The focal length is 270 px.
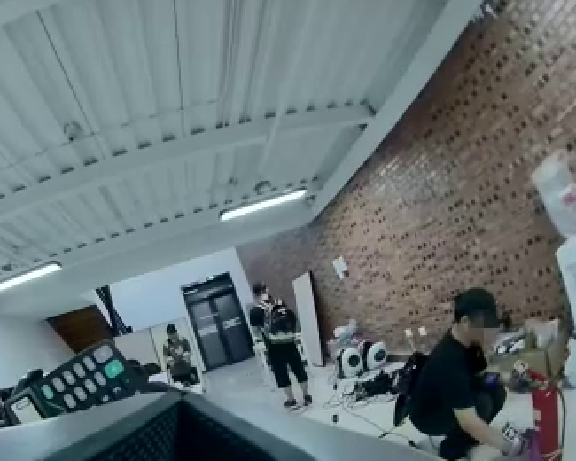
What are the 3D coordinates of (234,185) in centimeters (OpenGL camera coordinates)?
(-67.9, 60.9, -354.7)

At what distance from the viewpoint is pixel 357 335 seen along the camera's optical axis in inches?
172.06

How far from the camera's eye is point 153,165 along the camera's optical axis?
215.3cm

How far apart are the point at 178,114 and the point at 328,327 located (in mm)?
4402

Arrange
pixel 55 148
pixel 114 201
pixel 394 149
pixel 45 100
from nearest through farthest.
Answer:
1. pixel 45 100
2. pixel 55 148
3. pixel 114 201
4. pixel 394 149

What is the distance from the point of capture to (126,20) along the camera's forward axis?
117.5 cm

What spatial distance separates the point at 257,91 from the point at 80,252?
10.438 ft

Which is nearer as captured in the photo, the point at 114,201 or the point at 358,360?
the point at 114,201

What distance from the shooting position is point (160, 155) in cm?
217.7

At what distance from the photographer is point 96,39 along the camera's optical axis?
3.781 feet

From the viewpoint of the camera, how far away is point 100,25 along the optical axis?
1.099m

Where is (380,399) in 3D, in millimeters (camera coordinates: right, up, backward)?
(1044, -1642, -2543)

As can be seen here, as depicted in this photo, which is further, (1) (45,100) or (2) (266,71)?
(2) (266,71)

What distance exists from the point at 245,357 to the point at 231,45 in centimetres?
621.4

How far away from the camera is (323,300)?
508.5 cm

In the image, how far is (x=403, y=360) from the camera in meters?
3.508

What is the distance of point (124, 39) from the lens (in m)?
1.268

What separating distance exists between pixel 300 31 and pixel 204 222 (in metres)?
2.750

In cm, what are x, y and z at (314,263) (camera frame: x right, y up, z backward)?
(49.7, -59.5, -513.9)

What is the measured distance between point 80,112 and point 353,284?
160.27 inches

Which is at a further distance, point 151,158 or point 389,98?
point 389,98

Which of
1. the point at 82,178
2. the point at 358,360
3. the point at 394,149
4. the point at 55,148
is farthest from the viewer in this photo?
the point at 358,360

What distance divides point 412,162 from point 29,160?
141.14 inches
